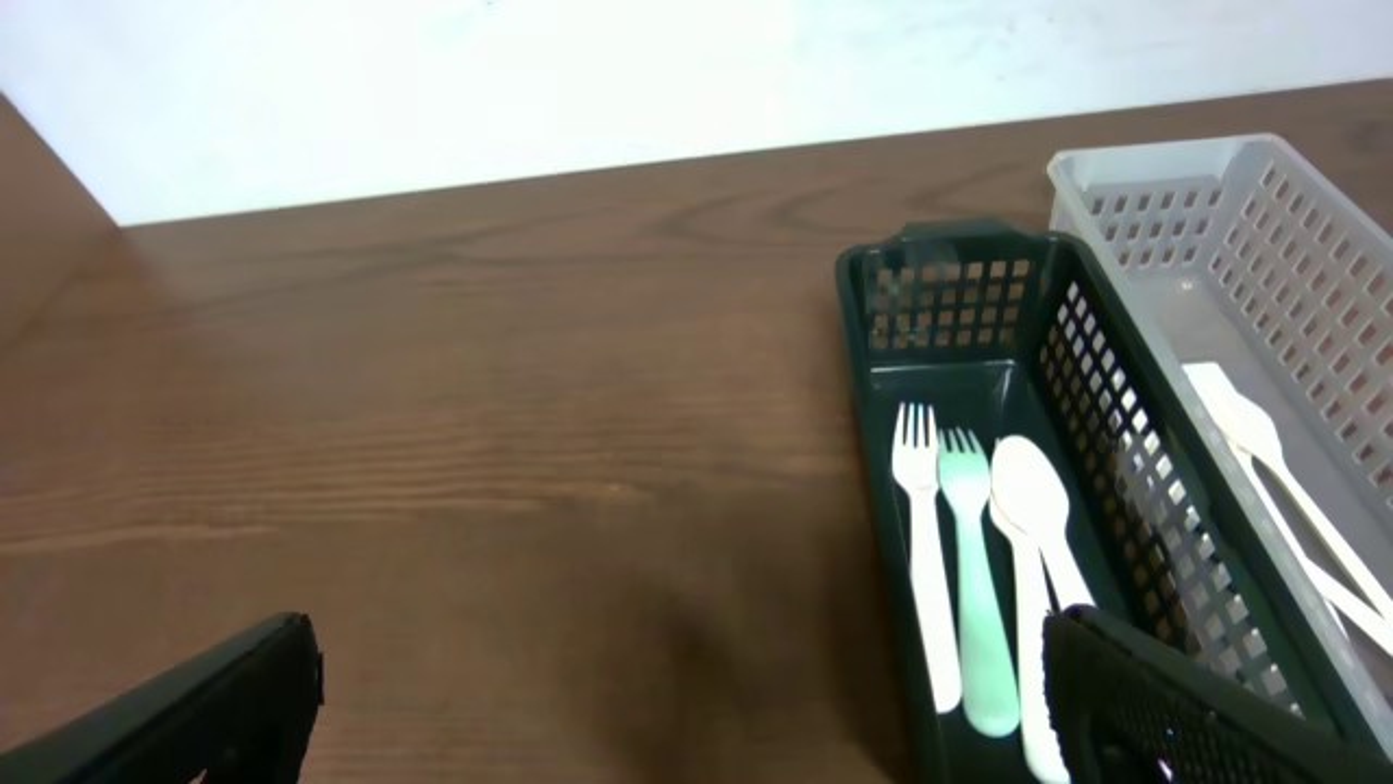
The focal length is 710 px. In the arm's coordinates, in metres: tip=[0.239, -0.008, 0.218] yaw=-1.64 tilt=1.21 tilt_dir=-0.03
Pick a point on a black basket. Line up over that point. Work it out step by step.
Black basket: pixel (958, 284)
Spot straight below the gripper: below the picture
Offset right in the picture ≈ 0.123 m
Offset up in the picture ≈ 0.264 m
Picture right, in the arm's axes = (cos(yaw), sin(yaw)) = (cos(-1.64), sin(-1.64)) = (-0.069, -0.998)
Picture up, in the arm's axes = (-sin(yaw), cos(yaw)) = (0.998, -0.069)
Move = offset right * picture right + offset up * picture up = 0.123 * (-0.069, -0.998) + 0.264 * (0.998, -0.069) = (0.255, -0.141) m
Goal = tip + move = (0.239, -0.008) + (0.255, -0.141) = (0.494, -0.149) m
Distance to move = sqrt(0.255^2 + (-0.141)^2) = 0.291 m
Lined up before the move (within 0.02 m)? 0.291 >= 0.02, so no
